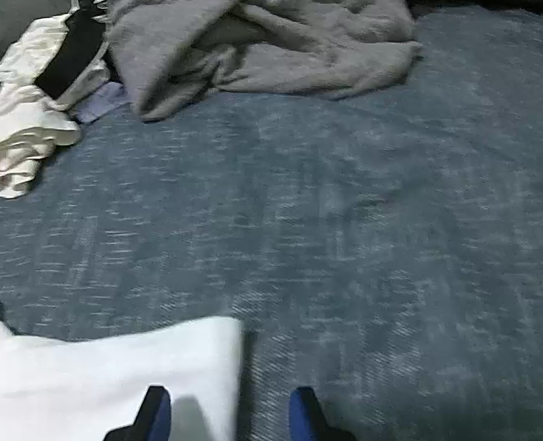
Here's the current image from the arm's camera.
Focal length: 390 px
What's the distance from my viewpoint to the spot at x=146, y=227?
[A] 48mm
[B] 97mm
[C] 24mm
[D] 195mm
[D]
How distant is the spot at x=258, y=73 from the grey garment at x=255, y=16?
[A] 84mm
[B] 21mm
[C] 33mm
[D] 53mm
[D]
Which is farther from the spot the photo was taken from, the spot at x=271, y=406 or the grey garment at x=255, y=16?
[A] the grey garment at x=255, y=16
[B] the spot at x=271, y=406
[A]
Guess how far the spot at x=401, y=199 is from the lens.
[A] 796mm
[B] 388mm
[C] 190mm
[C]
